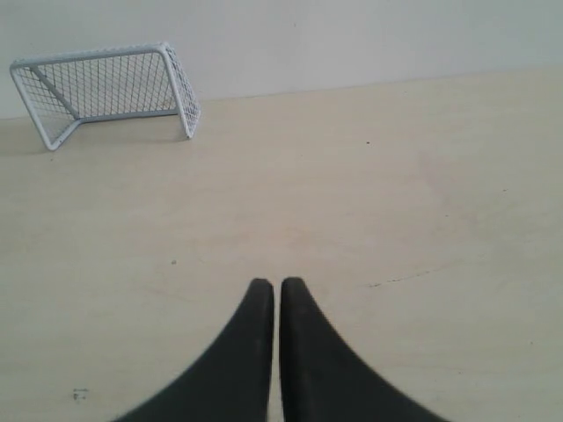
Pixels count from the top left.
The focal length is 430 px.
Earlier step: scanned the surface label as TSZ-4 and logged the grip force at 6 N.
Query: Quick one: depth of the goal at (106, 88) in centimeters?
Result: roughly 67.1cm
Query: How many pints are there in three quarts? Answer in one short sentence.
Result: There are six pints in three quarts.
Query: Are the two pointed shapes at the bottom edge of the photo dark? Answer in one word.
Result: Yes
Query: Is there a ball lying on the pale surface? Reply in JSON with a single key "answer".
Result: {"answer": "no"}
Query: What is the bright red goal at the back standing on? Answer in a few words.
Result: The goal is grey-white, on a pale surface.
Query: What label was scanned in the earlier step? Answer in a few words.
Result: The label was TSZ-4.
